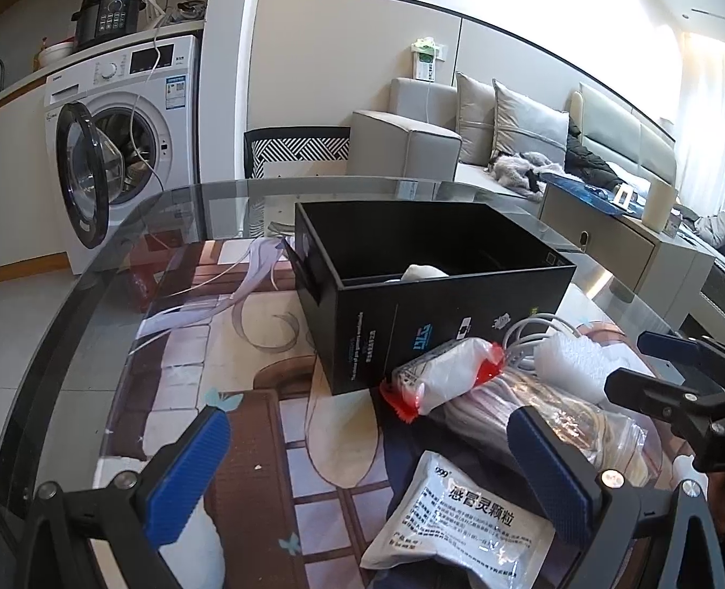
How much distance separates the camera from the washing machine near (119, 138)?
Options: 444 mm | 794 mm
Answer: 794 mm
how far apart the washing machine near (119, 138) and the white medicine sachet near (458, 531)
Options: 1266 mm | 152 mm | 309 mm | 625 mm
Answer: 1266 mm
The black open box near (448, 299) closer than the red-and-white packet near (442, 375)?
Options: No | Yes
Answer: No
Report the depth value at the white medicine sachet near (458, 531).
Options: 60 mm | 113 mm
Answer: 113 mm
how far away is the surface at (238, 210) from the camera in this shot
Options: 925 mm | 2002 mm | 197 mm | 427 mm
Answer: 427 mm
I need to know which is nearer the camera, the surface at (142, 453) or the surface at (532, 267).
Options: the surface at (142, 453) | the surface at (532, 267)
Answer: the surface at (142, 453)
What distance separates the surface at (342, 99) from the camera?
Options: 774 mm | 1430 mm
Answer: 1430 mm
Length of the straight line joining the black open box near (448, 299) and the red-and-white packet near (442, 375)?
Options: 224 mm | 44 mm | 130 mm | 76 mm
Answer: 44 mm
